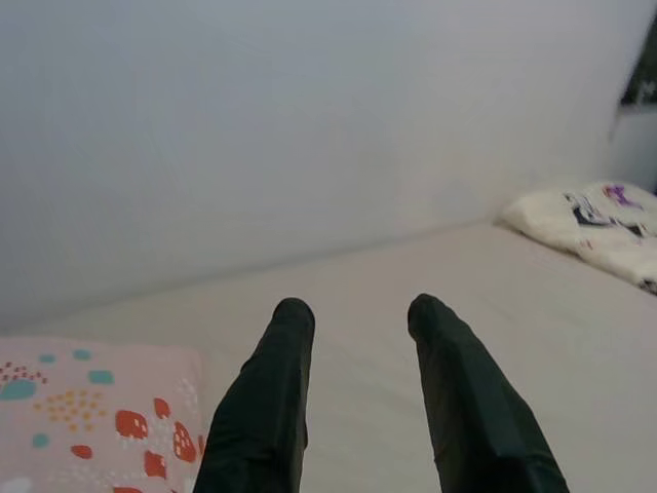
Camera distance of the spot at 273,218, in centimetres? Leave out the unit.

85.4

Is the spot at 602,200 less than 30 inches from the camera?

No.

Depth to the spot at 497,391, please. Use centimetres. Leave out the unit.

7.0

